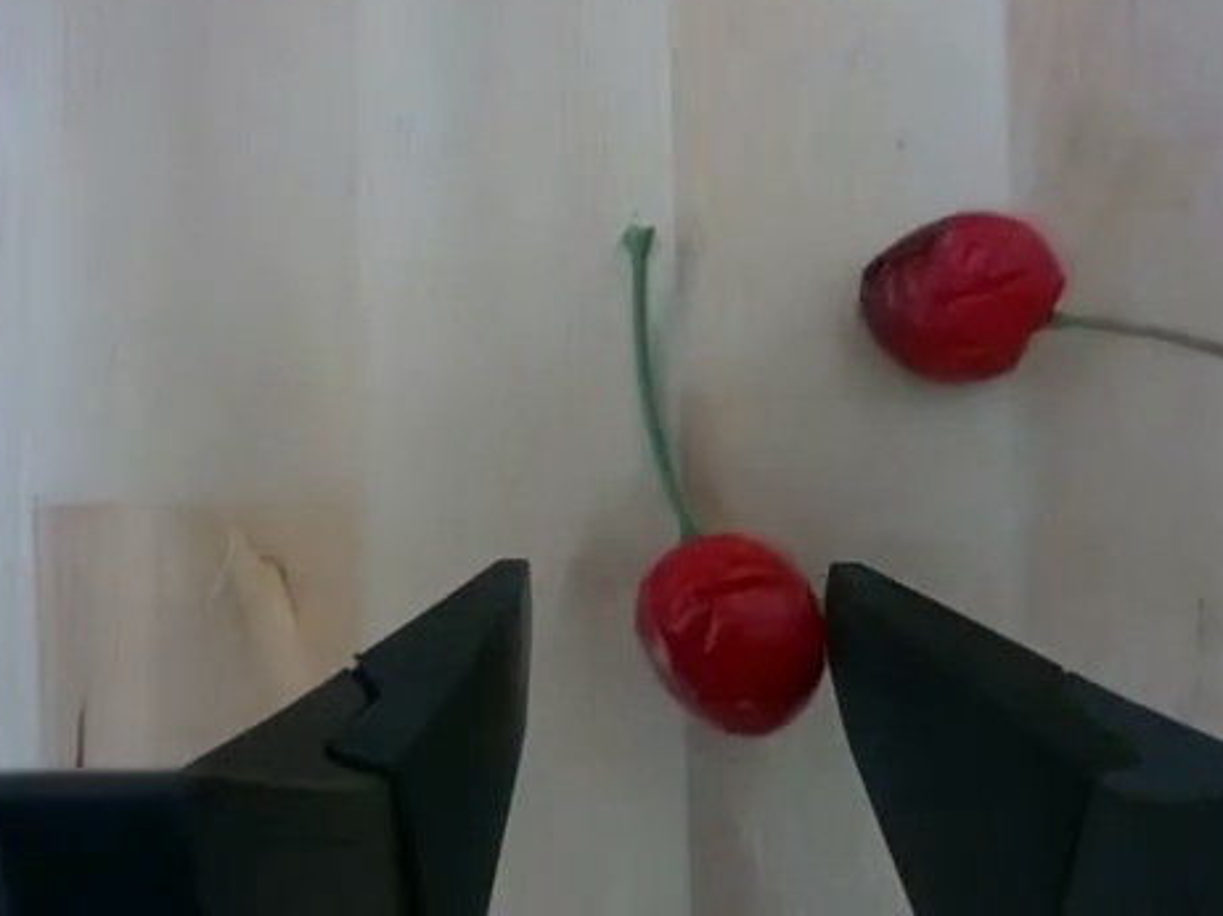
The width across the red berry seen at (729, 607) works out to 0.023 metres.
